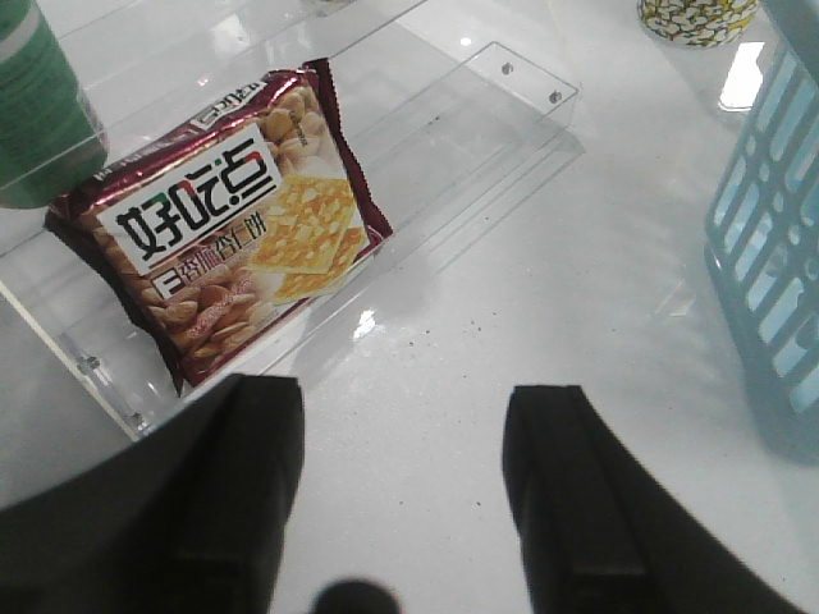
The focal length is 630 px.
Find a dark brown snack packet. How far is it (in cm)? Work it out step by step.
Location: (239, 218)
Edge pixels: (118, 297), (349, 150)
Apparent size = sqrt((349 - 118)^2 + (297 - 150)^2) = 274 px
Real size: about 13.6 cm
Depth = focal length * real size / apparent size = 630 * 13.6 / 274 = 31.3 cm
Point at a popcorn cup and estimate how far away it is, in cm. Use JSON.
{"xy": [686, 22], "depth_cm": 48.6}
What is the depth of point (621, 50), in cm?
50.4
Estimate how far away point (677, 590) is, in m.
0.068
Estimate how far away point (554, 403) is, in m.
0.107
